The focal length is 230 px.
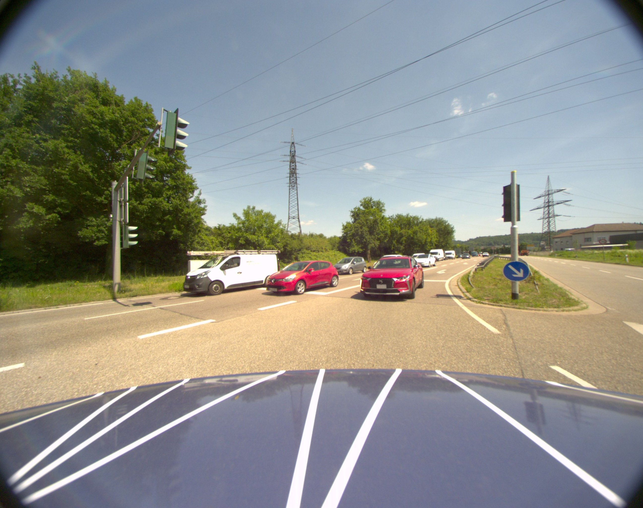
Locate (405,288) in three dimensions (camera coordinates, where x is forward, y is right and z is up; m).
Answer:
(7.96, 2.92, -1.14)

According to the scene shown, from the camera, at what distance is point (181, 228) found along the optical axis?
63.5 ft

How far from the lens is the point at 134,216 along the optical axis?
1512 cm

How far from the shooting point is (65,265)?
58.6ft

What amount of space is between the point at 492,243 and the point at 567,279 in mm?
47995

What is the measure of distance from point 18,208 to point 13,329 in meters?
11.3

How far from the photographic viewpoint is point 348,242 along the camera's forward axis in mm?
50065

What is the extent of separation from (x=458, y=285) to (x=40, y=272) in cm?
2665

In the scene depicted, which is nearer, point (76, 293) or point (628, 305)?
point (628, 305)

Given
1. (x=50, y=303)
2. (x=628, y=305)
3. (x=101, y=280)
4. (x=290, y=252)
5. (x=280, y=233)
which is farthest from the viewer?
(x=290, y=252)

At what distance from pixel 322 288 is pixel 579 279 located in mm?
14679

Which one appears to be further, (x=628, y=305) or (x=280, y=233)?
(x=280, y=233)

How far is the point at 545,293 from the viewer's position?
25.7ft

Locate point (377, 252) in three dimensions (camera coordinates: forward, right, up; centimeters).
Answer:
(6490, 1585, 106)

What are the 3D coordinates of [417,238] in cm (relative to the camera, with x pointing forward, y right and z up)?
(5246, 2201, 406)

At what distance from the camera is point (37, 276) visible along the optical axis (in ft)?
50.4

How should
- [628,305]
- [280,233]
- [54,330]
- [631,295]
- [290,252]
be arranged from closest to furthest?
[54,330] → [628,305] → [631,295] → [280,233] → [290,252]

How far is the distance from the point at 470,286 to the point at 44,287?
23209 mm

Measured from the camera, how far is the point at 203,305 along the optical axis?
28.8 feet

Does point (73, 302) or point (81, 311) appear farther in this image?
point (73, 302)

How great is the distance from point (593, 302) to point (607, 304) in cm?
27

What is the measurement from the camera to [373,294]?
9.10 metres

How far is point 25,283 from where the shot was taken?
47.7 feet
